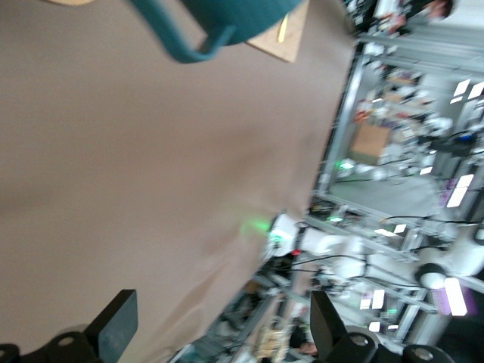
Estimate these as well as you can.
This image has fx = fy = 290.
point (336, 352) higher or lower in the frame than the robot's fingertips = Lower.
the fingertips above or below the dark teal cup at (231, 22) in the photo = Below.
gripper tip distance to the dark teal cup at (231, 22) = 0.152m.
